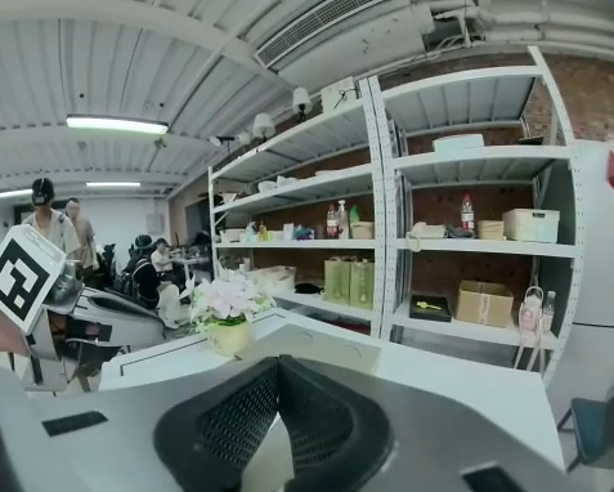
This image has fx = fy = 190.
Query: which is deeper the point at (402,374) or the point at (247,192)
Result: The point at (247,192).
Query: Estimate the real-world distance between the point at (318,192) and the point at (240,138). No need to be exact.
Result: 1.1 m.
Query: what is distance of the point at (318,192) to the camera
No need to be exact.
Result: 1.6 m.
